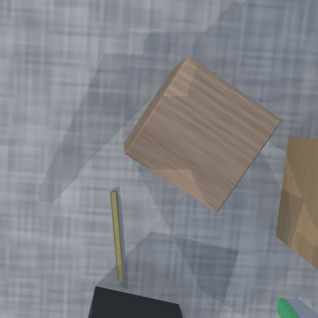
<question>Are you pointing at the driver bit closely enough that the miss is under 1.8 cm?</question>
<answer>yes</answer>
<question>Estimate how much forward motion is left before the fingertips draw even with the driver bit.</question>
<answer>about 3.5 cm</answer>
